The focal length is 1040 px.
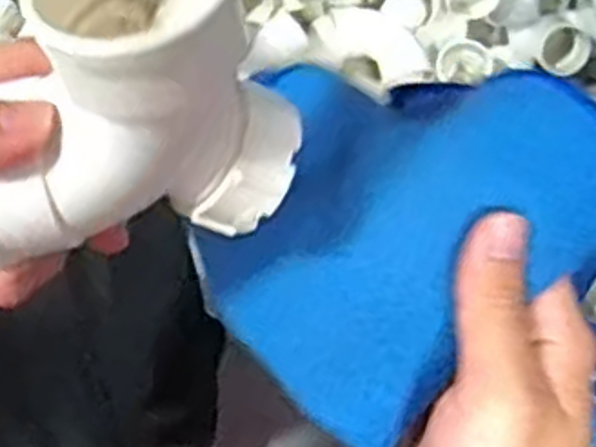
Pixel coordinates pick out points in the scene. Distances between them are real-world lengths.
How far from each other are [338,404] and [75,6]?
0.159 metres

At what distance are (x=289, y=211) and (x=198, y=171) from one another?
0.239ft

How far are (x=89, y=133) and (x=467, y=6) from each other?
2.610ft

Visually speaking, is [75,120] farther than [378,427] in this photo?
No

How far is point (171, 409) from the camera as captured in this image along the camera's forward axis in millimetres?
862

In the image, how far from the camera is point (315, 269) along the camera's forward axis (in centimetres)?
35.9

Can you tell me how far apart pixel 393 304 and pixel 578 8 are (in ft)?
2.751

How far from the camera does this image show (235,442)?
1.003m

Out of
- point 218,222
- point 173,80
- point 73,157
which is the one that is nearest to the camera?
point 173,80

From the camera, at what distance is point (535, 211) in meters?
0.330

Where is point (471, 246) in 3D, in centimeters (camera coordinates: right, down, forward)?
(5.4, 0.7, 32.3)

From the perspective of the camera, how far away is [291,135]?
1.015 ft

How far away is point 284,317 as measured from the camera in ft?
1.194

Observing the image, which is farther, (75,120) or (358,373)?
(358,373)

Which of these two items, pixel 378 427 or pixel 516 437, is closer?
pixel 516 437

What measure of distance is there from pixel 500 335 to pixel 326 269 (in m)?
0.071

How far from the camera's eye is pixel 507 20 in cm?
108.3

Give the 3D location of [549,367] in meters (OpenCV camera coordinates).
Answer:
(0.076, 0.044, 0.319)

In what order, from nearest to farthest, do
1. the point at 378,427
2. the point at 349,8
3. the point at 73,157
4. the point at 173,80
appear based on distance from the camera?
the point at 173,80
the point at 73,157
the point at 378,427
the point at 349,8

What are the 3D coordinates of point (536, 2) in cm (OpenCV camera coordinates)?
(25.0, -23.1, 108.0)

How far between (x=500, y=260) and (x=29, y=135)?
147 mm

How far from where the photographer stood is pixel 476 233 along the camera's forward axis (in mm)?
324

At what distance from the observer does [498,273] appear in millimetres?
322
